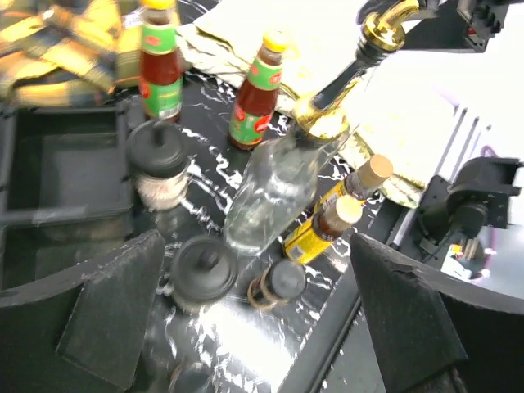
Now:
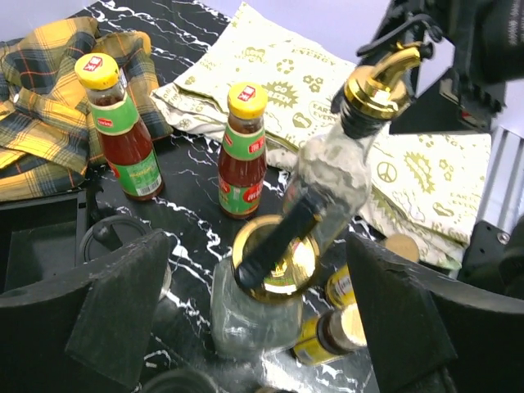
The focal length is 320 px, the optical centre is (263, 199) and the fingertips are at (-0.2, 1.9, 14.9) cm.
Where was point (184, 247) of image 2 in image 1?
[197, 166]
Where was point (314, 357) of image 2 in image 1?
[306, 250]
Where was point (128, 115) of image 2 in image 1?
[170, 39]
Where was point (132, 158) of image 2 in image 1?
[165, 79]
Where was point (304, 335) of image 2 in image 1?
[299, 232]
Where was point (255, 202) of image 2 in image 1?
[261, 134]
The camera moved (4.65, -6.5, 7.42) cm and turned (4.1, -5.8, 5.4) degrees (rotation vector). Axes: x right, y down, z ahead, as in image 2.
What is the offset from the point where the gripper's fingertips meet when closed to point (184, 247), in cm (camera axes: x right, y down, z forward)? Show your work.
Same point in image 1: (197, 166)
Lens distortion: small
Corrected for the turn = (197, 166) rotated by (-4.1, 5.8, -5.4) degrees = (229, 194)
Shift in y = 194 - 247 = -53 px
Pixels from centre = 194 - 199 = -5 px
Depth = (focal length × move down - pixels from centre × move ahead) / shift = (320 × (-6.5) - (-5) × 7.42) / (-53) = (-2080 - (-37.1)) / (-53) = -2042.9 / (-53) = 38.5 cm
Right of the camera = (x - centre x) × depth / focal length = (184 - 263) × 38.5 / 320 = -9.5 cm
Down from the camera = (y - centre y) × depth / focal length = (247 - 199) × 38.5 / 320 = 5.8 cm
From the fingertips = (right, down, depth) - fingertips = (-9.5, 5.8, 38.5) - (-0.2, 1.9, 14.9) = (-9.3, 3.9, 23.6) cm
Would the fingertips close on that exact spot? no
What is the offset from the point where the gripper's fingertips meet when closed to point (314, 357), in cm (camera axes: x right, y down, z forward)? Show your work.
Same point in image 1: (306, 250)
Lens distortion: small
Corrected for the turn = (306, 250) rotated by (-4.1, 5.8, -5.4) degrees = (346, 269)
Shift in y = 269 - 357 = -88 px
Pixels from centre = 269 - 199 = 70 px
Depth = (focal length × move down - pixels from centre × move ahead) / shift = (320 × (-6.5) - 70 × 7.42) / (-88) = (-2080 - 519.4) / (-88) = -2599.4 / (-88) = 29.5 cm
Right of the camera ≈ 4.8 cm
Down from the camera ≈ 14.7 cm
From the fingertips = (right, down, depth) - fingertips = (4.8, 14.7, 29.5) - (-0.2, 1.9, 14.9) = (5.0, 12.8, 14.6) cm
Would the fingertips close on that exact spot? no
